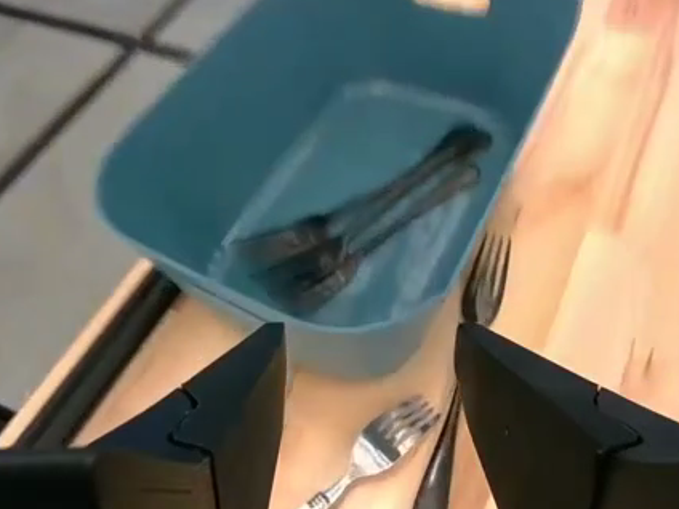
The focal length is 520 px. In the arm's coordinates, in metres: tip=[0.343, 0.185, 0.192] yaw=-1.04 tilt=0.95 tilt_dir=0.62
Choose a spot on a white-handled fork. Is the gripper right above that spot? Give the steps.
White-handled fork: pixel (351, 474)
Spot straight below the gripper: (391, 500)
Error right in the picture ≈ -0.020 m
Error up in the picture ≈ 0.013 m
Picture right, in the arm's axes = (cos(yaw), sin(yaw)) = (cos(-1.04), sin(-1.04)) = (0.506, -0.862)
Picture up, in the arm's axes = (-sin(yaw), cos(yaw)) = (0.862, 0.506)
Move = error right * picture right + error up * picture up = -0.020 * (0.506, -0.862) + 0.013 * (0.862, 0.506) = (0.001, 0.024) m
New position = tip + move = (0.343, 0.185) + (0.001, 0.024) = (0.344, 0.209) m
Length of the move = sqrt(0.001^2 + 0.024^2) = 0.024 m
Lined up (within 0.02 m)? 0.024 >= 0.02, so no
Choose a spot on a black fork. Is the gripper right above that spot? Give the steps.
Black fork: pixel (484, 295)
Spot straight below the gripper: (391, 500)
Error right in the picture ≈ 0.065 m
Error up in the picture ≈ 0.113 m
Picture right, in the arm's axes = (cos(yaw), sin(yaw)) = (cos(-1.04), sin(-1.04)) = (0.506, -0.862)
Picture up, in the arm's axes = (-sin(yaw), cos(yaw)) = (0.862, 0.506)
Move = error right * picture right + error up * picture up = 0.065 * (0.506, -0.862) + 0.113 * (0.862, 0.506) = (0.130, 0.001) m
New position = tip + move = (0.343, 0.185) + (0.130, 0.001) = (0.473, 0.186) m
Length of the move = sqrt(0.130^2 + 0.001^2) = 0.130 m
Lined up (within 0.02 m)? 0.130 >= 0.02, so no
